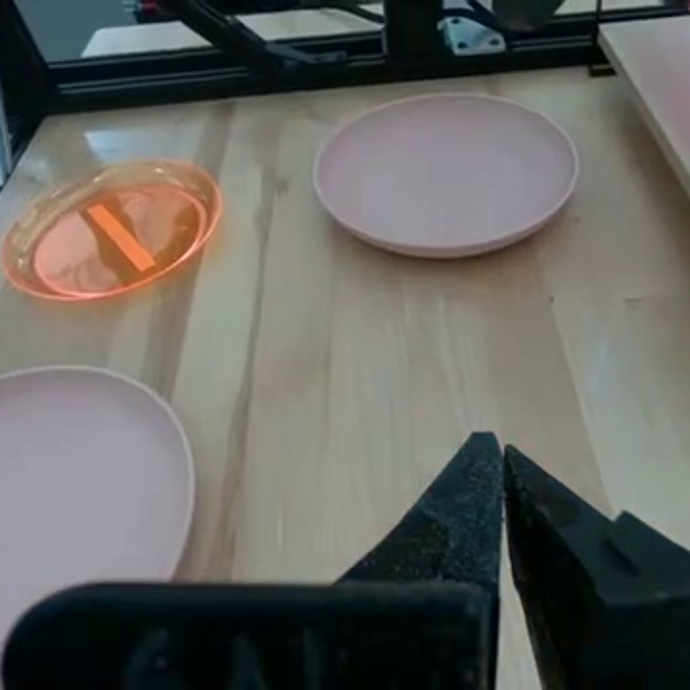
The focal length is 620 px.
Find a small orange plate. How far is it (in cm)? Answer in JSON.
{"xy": [117, 227], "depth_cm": 45.9}
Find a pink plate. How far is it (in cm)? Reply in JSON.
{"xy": [447, 169], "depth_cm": 48.6}
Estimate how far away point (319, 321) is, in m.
0.393
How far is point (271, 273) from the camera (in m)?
0.422
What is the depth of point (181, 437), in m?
0.313
